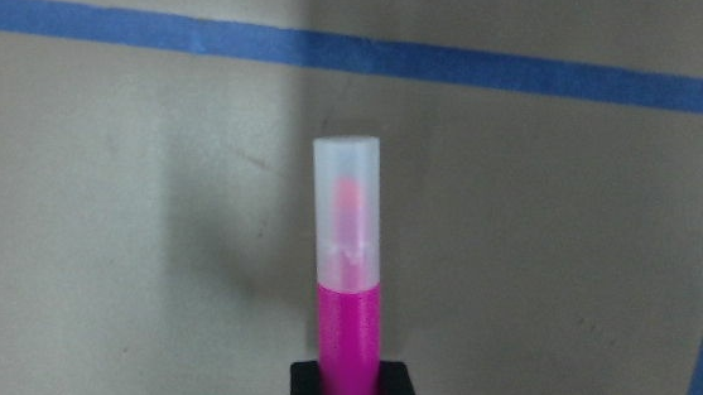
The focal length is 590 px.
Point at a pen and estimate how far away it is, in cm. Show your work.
Pixel: (345, 160)
Edges: (318, 313), (379, 312)
Size in the image = √((379 − 318)² + (313 − 312)²) = 61 px
True size ≈ 1.5 cm
Depth = focal length × true size ÷ size in the image = 590 × 1.5 ÷ 61 = 14.5 cm
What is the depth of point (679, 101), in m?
0.170
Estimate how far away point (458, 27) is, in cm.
16.5
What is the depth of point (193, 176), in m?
0.172
